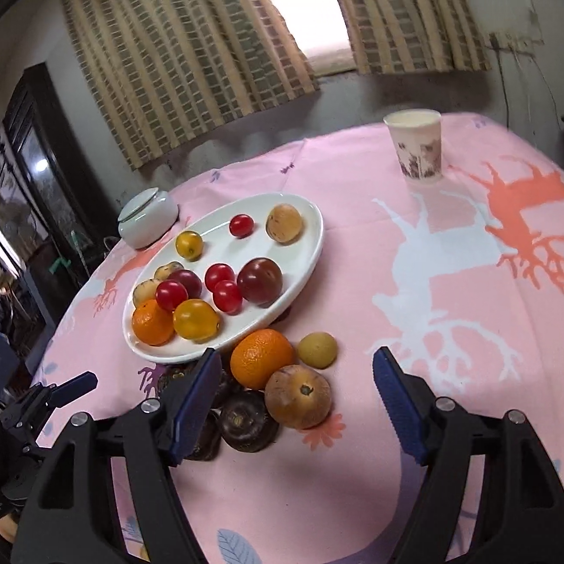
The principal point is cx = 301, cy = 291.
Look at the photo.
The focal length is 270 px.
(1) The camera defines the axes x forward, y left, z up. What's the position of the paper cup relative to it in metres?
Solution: (0.237, -0.129, 0.168)
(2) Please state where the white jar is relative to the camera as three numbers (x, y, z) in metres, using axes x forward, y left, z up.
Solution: (0.449, 0.287, 0.138)
